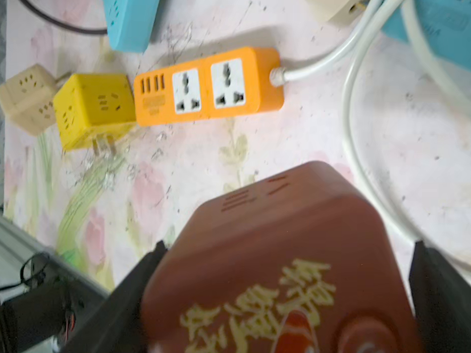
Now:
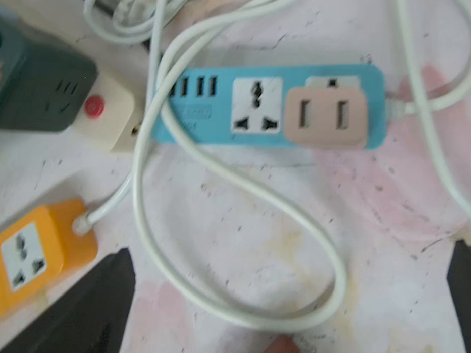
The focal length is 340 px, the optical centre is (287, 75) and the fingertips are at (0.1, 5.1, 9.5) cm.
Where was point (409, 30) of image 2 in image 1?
out of view
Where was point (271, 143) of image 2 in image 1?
out of view
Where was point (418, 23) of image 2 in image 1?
out of view
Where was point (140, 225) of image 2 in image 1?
[343, 111]
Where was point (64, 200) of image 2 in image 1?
[265, 48]
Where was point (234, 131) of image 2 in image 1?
out of view
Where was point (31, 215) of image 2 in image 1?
[239, 51]
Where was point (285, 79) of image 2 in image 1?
out of view
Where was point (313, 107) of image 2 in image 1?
out of view
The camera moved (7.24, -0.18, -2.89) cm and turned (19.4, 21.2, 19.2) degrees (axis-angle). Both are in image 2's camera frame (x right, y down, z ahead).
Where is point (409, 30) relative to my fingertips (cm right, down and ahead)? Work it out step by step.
In image 1: out of view, so can't triangulate
Depth by eye: about 21.6 cm
Right of the camera: about 7.7 cm
Down from the camera: about -2.7 cm
Offset = (right, down, depth) - fingertips = (7.7, -2.7, 21.6) - (0.1, 5.1, 9.5) = (7.6, -7.8, 12.1) cm
Between the fingers? no
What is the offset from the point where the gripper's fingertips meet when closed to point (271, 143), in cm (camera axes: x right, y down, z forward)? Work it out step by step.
In image 1: out of view, so can't triangulate
Depth by eye: about 21.5 cm
Right of the camera: about -1.1 cm
Down from the camera: about 4.0 cm
Offset = (right, down, depth) - fingertips = (-1.1, 4.0, 21.5) - (0.1, 5.1, 9.5) = (-1.2, -1.1, 12.0) cm
Between the fingers? no
